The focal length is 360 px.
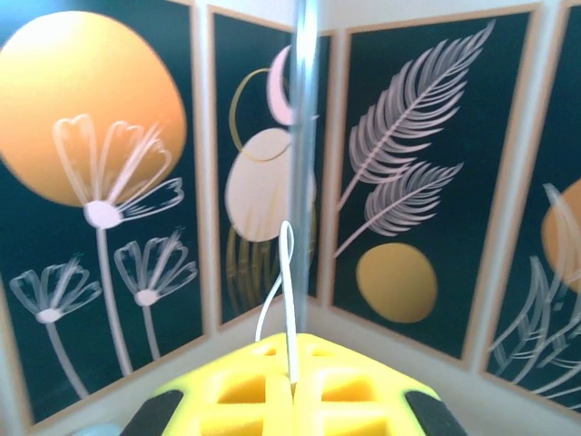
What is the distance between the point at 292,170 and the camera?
843 mm

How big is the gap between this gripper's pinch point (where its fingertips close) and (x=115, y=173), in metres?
0.53

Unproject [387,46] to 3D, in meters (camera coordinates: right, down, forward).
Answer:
(0.183, -0.322, 0.663)

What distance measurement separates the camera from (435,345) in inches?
28.63

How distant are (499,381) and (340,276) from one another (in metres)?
0.37

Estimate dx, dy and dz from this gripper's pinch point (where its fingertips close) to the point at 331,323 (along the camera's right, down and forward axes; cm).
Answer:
(10.7, 22.6, 80.8)

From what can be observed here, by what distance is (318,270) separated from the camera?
0.90 meters

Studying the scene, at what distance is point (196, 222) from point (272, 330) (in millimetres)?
402

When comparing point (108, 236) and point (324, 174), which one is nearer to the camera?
point (108, 236)

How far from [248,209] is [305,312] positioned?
0.35 m

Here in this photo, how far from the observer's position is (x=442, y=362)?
72.4 centimetres

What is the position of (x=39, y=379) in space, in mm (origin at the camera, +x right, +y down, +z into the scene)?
(-363, 232, 518)

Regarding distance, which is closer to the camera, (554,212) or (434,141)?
(554,212)

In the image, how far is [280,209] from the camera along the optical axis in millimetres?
844

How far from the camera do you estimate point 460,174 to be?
2.058 feet

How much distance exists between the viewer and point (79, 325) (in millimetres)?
546

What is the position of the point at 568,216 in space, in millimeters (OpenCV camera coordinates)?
(425, -5, 539)

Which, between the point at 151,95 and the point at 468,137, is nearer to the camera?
the point at 151,95

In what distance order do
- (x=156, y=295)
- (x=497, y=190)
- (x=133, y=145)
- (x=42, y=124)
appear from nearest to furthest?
(x=42, y=124) → (x=133, y=145) → (x=497, y=190) → (x=156, y=295)

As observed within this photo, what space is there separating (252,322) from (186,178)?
0.40 m

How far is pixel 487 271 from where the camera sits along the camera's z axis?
0.63m

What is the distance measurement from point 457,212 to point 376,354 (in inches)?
15.02

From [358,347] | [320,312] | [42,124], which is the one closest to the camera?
[42,124]

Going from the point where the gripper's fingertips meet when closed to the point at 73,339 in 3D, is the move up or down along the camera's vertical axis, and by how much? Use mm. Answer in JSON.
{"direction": "down", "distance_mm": 148}

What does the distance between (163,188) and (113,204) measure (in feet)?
0.29

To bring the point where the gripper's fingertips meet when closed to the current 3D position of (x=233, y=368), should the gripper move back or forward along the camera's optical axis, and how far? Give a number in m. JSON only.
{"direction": "back", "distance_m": 0.021}

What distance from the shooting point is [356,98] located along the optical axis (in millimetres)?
727
